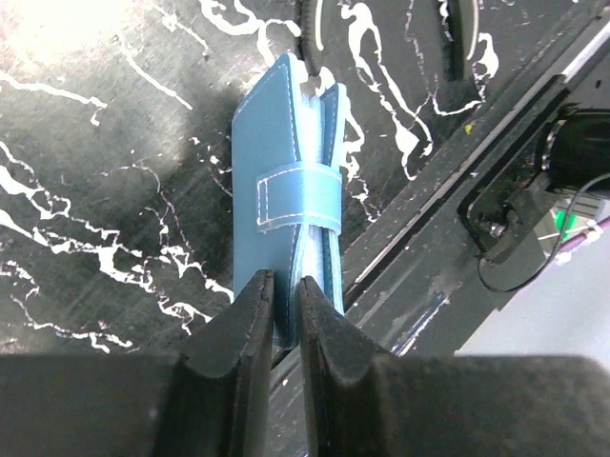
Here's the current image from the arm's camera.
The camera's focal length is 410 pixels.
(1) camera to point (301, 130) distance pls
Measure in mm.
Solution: about 147mm
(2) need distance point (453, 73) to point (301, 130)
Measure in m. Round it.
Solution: about 0.17m
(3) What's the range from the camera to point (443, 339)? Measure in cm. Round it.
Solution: about 34cm
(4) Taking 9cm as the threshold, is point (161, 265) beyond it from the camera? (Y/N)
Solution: Y
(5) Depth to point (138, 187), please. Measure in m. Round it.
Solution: about 0.20m
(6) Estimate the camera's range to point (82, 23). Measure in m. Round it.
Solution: about 0.17m
